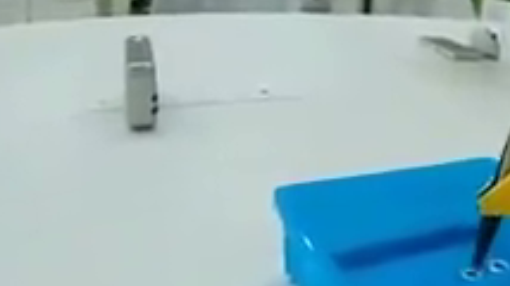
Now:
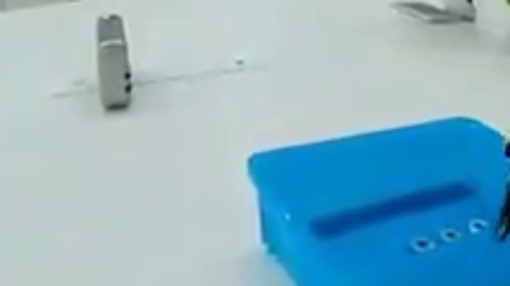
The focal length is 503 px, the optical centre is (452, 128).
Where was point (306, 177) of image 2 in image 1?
[330, 211]
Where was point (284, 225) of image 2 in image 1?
[308, 257]
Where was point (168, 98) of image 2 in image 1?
[193, 123]
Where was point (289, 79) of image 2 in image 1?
[314, 111]
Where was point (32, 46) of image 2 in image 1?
[58, 60]
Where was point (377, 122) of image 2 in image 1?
[401, 158]
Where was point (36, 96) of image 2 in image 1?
[62, 111]
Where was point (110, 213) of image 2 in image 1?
[134, 234]
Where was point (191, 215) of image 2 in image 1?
[215, 241]
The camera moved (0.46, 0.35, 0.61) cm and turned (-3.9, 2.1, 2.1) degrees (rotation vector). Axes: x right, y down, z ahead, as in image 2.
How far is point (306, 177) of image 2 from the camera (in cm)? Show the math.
Same point in image 1: (330, 211)
Lens distortion: small
Corrected for the turn = (330, 211) rotated by (3.9, -2.1, -2.1) degrees = (314, 182)
Shift in x = 314 - 306 = 8 px, too small to triangulate
Depth by eye ≈ 28.6 cm
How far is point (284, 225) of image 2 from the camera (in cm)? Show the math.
Same point in image 1: (308, 257)
Lens distortion: too large to triangulate
Depth by eye ≈ 22.5 cm
